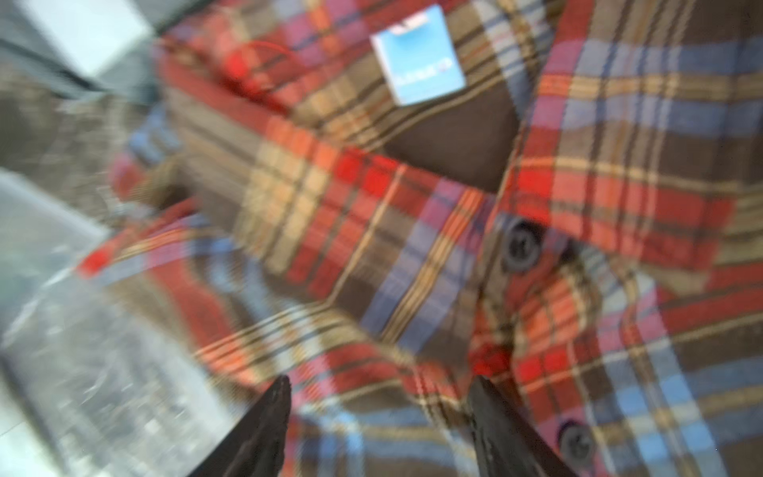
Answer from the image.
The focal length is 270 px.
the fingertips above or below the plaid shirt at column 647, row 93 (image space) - Below.
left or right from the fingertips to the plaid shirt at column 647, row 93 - Right.
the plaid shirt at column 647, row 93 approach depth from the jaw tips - 0.02 m.
